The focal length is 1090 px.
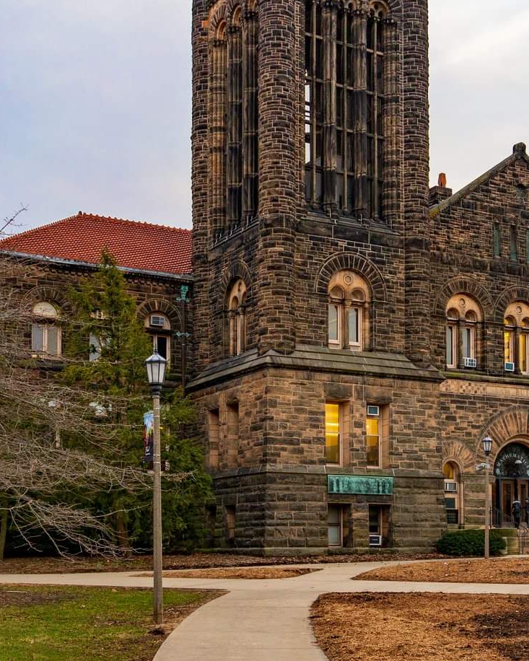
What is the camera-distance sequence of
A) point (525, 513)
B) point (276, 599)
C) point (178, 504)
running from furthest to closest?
point (525, 513) > point (178, 504) > point (276, 599)

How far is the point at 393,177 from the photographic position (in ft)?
132

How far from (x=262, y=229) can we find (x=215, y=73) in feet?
32.4

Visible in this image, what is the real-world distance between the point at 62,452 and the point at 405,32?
27557mm

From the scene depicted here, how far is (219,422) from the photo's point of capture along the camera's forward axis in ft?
132

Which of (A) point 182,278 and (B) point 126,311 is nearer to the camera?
(B) point 126,311

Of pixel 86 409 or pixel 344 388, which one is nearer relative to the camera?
pixel 86 409

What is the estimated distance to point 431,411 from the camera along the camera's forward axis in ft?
127

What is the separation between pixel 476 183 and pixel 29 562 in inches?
884

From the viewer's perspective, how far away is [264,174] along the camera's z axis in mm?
37568

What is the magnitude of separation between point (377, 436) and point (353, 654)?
25649 millimetres

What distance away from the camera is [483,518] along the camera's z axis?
4086 centimetres

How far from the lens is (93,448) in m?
33.8

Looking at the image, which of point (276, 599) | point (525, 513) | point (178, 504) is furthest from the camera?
point (525, 513)

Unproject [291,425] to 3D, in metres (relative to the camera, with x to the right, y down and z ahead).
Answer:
(0.90, 3.14, 36.01)

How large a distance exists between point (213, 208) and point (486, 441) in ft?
47.9

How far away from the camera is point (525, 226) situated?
145ft

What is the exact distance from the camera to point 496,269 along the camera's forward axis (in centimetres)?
4316

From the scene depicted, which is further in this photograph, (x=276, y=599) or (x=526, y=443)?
(x=526, y=443)

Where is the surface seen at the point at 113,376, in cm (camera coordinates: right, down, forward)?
(-497, 151, 3629)

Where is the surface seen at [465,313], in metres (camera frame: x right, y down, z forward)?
(7.89, -0.67, 42.26)

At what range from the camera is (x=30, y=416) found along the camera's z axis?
2054 centimetres

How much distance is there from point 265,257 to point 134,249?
11451mm
